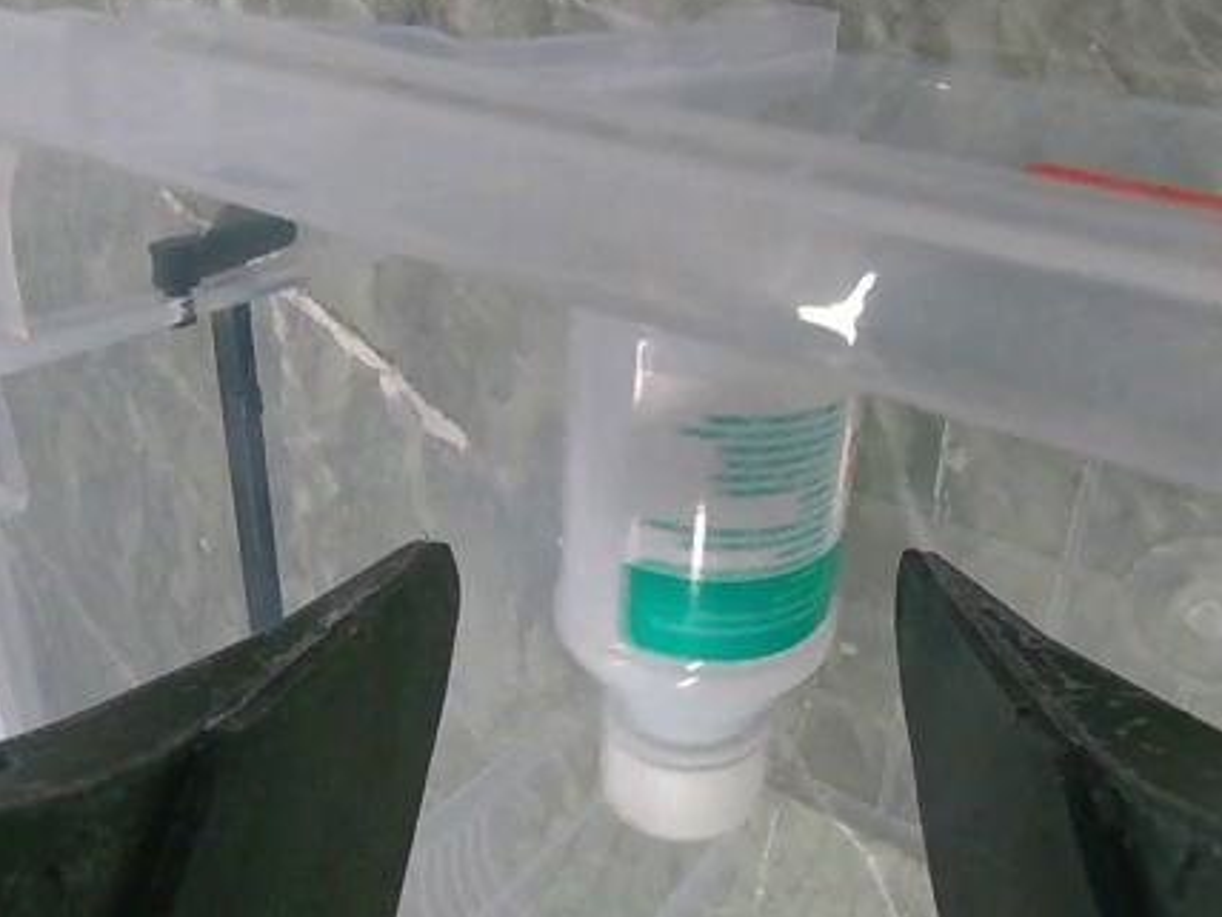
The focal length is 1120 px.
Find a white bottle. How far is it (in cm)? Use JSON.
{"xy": [706, 458], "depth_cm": 15.6}
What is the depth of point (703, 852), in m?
0.249
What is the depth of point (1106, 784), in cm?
7.4
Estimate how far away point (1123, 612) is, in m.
0.178
